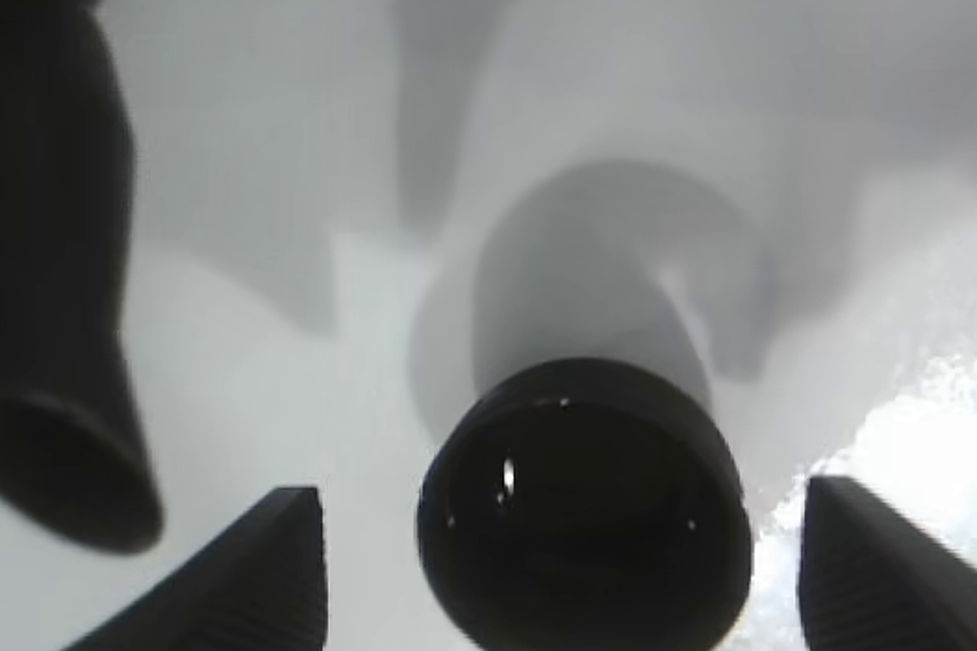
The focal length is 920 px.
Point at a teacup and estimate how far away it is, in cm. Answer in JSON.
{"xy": [584, 544], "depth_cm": 17.3}
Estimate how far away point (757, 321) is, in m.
0.167
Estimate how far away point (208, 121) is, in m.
0.171
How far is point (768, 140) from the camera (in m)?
0.157
